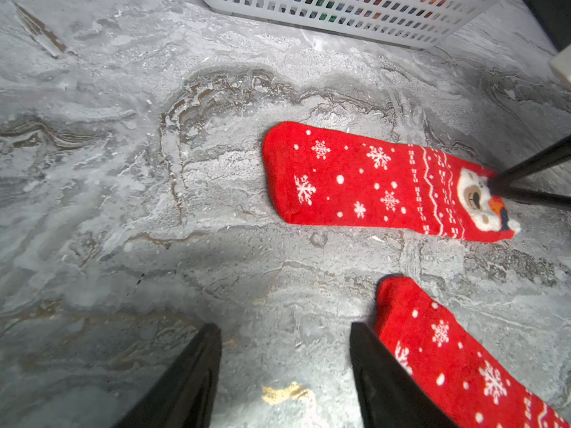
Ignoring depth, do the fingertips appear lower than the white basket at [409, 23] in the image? Yes.
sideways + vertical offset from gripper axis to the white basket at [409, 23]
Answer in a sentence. The in-plane displacement from the gripper axis to the white basket at [409, 23] amounts to 5.1 inches right and 5.2 inches up.
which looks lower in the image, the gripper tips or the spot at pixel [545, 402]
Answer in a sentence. The spot at pixel [545, 402] is lower in the image.
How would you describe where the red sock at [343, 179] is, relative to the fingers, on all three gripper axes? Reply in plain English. 1.8 inches right, 0.6 inches up and 4.9 inches forward from the fingertips.
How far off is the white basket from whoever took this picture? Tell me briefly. 9.9 inches, roughly.
